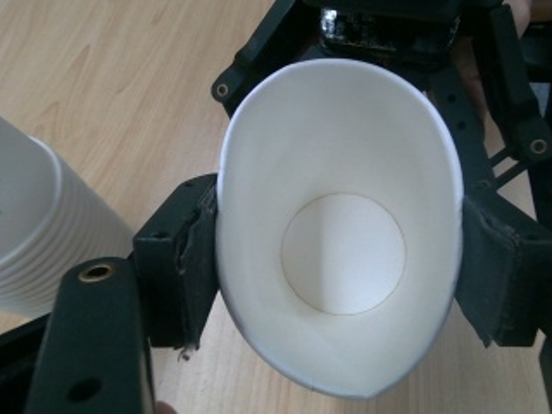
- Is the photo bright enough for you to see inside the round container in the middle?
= Yes, it is lit well enough
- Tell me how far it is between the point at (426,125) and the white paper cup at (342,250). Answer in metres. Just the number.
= 0.059
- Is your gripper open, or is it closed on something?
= Closed on a white cup
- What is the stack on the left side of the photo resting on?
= The stack of white cups is on a light wood-grain surface.
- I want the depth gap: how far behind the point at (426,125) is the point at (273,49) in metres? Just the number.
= 0.069
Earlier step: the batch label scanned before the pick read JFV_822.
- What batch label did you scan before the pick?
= The batch label scanned before the pick was JFV_822.
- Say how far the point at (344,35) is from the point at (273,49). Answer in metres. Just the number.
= 0.033
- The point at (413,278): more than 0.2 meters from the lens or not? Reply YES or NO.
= NO
